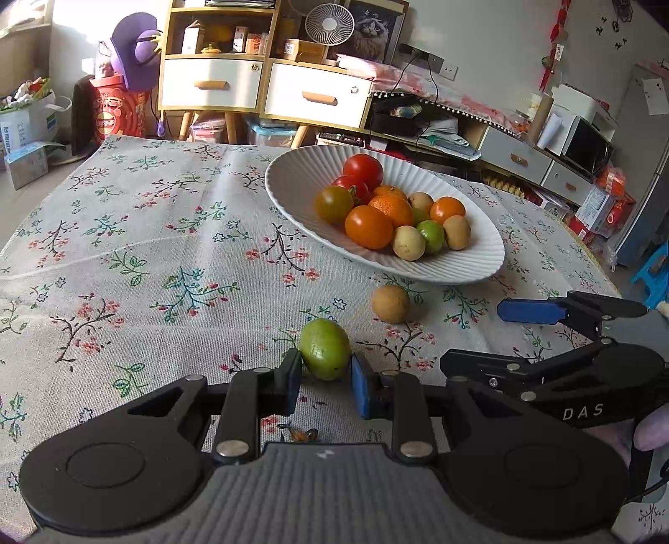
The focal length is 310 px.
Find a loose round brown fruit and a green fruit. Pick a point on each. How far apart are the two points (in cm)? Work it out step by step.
Loose round brown fruit: at (390, 304), depth: about 19.1 cm
Green fruit: at (325, 355), depth: about 14.3 cm
Offset across the image: about 4.6 cm
Depth offset = 19.1 - 14.3 = 4.8 cm
Distance = sqrt(offset across the image^2 + depth offset^2) = sqrt(4.6^2 + 4.8^2) = 6.6 cm
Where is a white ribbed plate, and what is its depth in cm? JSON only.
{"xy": [292, 176], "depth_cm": 25.2}
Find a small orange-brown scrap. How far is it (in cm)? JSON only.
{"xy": [300, 434], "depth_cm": 13.7}
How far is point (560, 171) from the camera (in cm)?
121.3
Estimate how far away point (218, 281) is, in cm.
19.3
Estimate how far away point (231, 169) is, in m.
0.302
